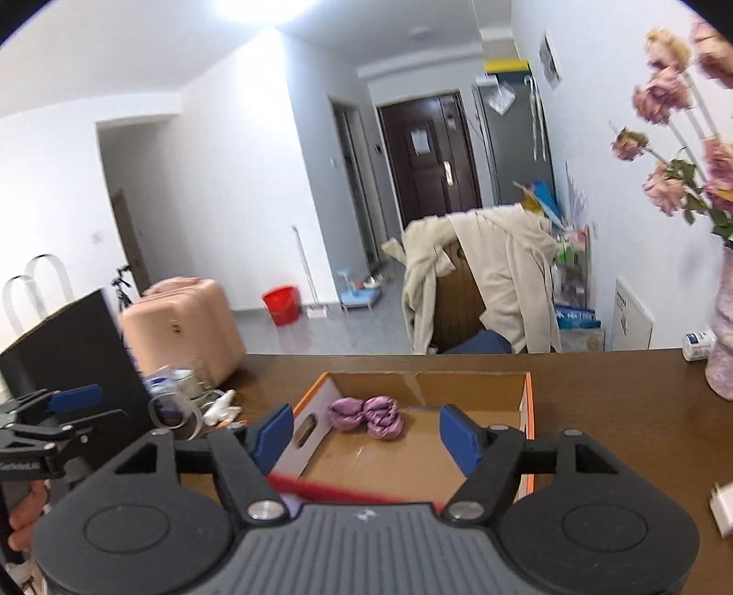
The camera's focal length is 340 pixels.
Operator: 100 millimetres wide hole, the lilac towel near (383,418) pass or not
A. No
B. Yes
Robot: B
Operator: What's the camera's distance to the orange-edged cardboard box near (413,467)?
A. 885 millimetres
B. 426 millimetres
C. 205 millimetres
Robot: B
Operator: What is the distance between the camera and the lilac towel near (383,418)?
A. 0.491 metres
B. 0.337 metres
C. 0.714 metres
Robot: A
